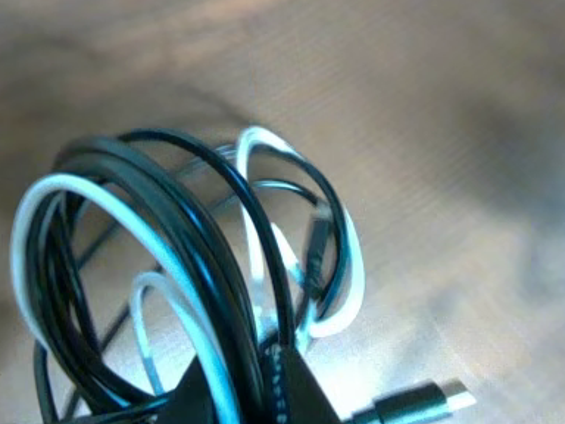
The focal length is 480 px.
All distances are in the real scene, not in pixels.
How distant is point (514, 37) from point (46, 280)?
0.30 metres

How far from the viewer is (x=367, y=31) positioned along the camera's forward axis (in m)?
0.28

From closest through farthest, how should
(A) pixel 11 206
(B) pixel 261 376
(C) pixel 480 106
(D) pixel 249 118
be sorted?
1. (B) pixel 261 376
2. (A) pixel 11 206
3. (D) pixel 249 118
4. (C) pixel 480 106

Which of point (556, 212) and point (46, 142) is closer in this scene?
point (46, 142)

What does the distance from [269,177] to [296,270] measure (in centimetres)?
5.0

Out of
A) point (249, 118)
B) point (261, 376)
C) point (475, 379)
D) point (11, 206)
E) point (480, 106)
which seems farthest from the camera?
point (480, 106)

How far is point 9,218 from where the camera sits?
0.21 meters

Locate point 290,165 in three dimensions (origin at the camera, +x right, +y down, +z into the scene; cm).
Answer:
(0.4, -2.4, 25.4)

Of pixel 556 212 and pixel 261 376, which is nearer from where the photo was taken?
pixel 261 376

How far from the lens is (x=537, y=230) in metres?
0.29

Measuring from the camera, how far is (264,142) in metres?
0.25

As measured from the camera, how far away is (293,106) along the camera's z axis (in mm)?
258

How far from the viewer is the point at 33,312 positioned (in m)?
0.14

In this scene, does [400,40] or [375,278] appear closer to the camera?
[375,278]

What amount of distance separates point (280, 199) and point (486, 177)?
12.7 cm

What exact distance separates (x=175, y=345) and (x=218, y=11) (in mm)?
173

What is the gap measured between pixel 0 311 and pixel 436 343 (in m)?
0.22

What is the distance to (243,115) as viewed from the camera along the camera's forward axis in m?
0.25

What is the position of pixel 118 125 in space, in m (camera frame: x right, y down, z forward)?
(-0.081, -0.042, 0.230)

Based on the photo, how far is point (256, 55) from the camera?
255mm

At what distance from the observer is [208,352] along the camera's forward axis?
8.0 cm

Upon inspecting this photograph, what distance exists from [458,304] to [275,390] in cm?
21.7

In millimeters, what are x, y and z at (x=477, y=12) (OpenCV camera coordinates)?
(120, -123, 299)
